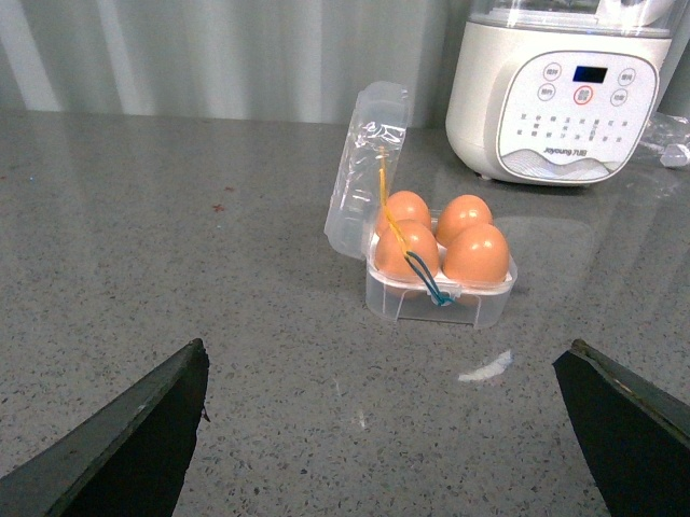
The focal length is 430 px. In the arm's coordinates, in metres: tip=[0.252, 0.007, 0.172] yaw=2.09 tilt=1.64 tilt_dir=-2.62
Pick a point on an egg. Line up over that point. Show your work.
Egg: pixel (478, 255)
Going straight down, the gripper lands: below the picture
Error right in the picture ≈ 0.075 m
Error up in the picture ≈ 0.158 m
Picture right, in the arm's axes = (cos(yaw), sin(yaw)) = (cos(2.09), sin(2.09)) = (-0.496, 0.868)
Picture up, in the arm's axes = (-sin(yaw), cos(yaw)) = (-0.868, -0.496)
Move = error right × picture right + error up × picture up = 0.075 × (-0.496, 0.868) + 0.158 × (-0.868, -0.496) = (-0.174, -0.013) m
Target = tip + move = (0.252, 0.007) + (-0.174, -0.013) = (0.078, -0.006) m
Distance to move = √((-0.174)² + (-0.013)²) = 0.174 m
Already lined up (within 0.02 m)? 0.174 ≥ 0.02, so no
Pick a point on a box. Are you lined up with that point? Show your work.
Box: pixel (380, 121)
Going straight down, the gripper lands: below the picture
Error right in the picture ≈ 0.009 m
Error up in the picture ≈ 0.154 m
Picture right, in the arm's axes = (cos(yaw), sin(yaw)) = (cos(2.09), sin(2.09)) = (-0.496, 0.868)
Picture up, in the arm's axes = (-sin(yaw), cos(yaw)) = (-0.868, -0.496)
Move = error right × picture right + error up × picture up = 0.009 × (-0.496, 0.868) + 0.154 × (-0.868, -0.496) = (-0.138, -0.069) m
Target = tip + move = (0.252, 0.007) + (-0.138, -0.069) = (0.114, -0.062) m
Distance to move = √((-0.138)² + (-0.069)²) = 0.154 m
Lined up (within 0.02 m)? 0.154 ≥ 0.02, so no
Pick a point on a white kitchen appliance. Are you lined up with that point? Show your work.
White kitchen appliance: pixel (556, 83)
Going straight down, the gripper lands: below the picture
Error right in the picture ≈ 0.197 m
Error up in the picture ≈ 0.367 m
Picture right, in the arm's axes = (cos(yaw), sin(yaw)) = (cos(2.09), sin(2.09)) = (-0.496, 0.868)
Picture up, in the arm's axes = (-sin(yaw), cos(yaw)) = (-0.868, -0.496)
Move = error right × picture right + error up × picture up = 0.197 × (-0.496, 0.868) + 0.367 × (-0.868, -0.496) = (-0.416, -0.011) m
Target = tip + move = (0.252, 0.007) + (-0.416, -0.011) = (-0.164, -0.004) m
Distance to move = √((-0.416)² + (-0.011)²) = 0.416 m
Lined up (within 0.02 m)? 0.416 ≥ 0.02, so no
